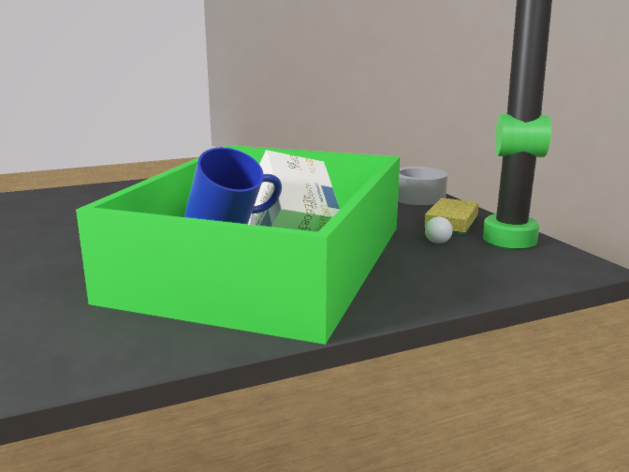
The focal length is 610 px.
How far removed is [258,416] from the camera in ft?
6.123

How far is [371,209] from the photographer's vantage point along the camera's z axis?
79.7 centimetres

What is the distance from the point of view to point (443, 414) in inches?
74.19

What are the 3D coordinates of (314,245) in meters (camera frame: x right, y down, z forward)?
(0.000, 0.010, 0.614)

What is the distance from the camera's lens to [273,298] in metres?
0.649

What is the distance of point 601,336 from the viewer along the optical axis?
2355 mm

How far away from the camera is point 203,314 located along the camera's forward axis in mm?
685

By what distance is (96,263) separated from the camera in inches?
27.94

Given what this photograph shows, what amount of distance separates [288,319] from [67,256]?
0.410 meters

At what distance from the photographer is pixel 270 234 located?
62.6 centimetres

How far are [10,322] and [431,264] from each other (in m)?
0.542

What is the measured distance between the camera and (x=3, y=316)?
70.3 centimetres

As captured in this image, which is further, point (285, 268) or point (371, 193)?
point (371, 193)

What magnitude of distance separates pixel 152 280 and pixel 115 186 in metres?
0.623

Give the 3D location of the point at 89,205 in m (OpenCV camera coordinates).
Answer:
(-0.264, -0.036, 0.709)

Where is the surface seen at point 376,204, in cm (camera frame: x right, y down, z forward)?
(8.4, -4.3, 82.9)

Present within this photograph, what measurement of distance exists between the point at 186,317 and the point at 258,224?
179 millimetres

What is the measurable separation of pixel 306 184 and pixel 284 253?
0.668ft

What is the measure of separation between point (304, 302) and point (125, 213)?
22.7 centimetres
